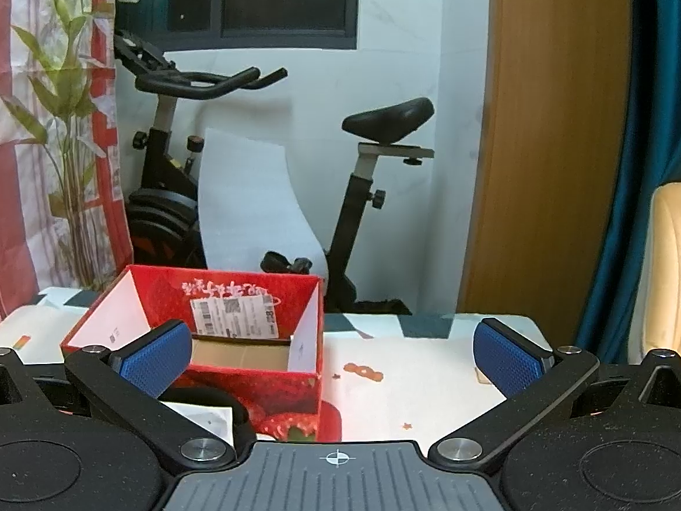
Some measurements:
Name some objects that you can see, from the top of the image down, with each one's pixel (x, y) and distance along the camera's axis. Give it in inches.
1. black exercise bike: [162, 214], 46.1 in
2. red cardboard box: [278, 380], 16.3 in

